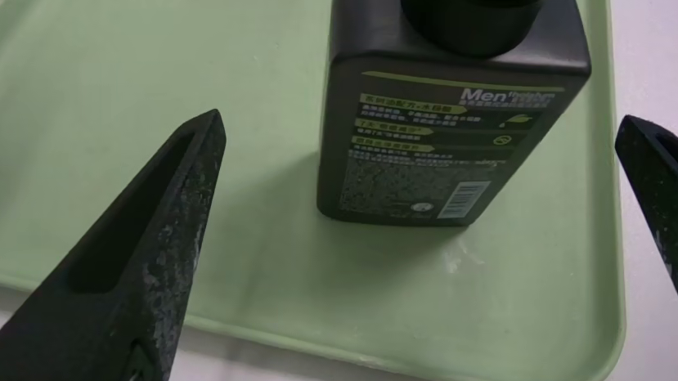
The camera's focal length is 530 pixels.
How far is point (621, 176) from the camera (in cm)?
23.5
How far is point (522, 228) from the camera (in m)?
0.215
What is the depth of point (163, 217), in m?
0.087
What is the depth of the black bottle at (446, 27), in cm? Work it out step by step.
Actual size ≈ 6.3 cm
Edge pixels: (333, 2), (589, 59)
Size in pixels = √((589 - 333)² + (59 - 2)²) = 262 px
Depth = focal length × actual size / size in pixels = 530 × 6.3 / 262 = 12.7 cm
